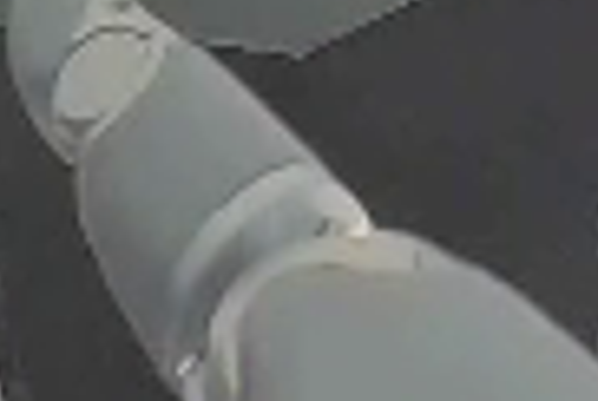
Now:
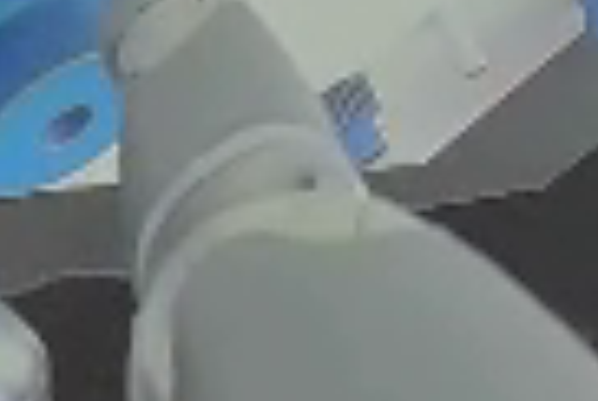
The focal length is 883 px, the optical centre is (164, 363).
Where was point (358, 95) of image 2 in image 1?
out of view
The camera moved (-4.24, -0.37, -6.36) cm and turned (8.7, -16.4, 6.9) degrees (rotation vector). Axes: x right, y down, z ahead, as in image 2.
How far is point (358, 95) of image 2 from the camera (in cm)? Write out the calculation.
Match in image 1: out of view, so can't triangulate
Depth ≈ 25.4 cm
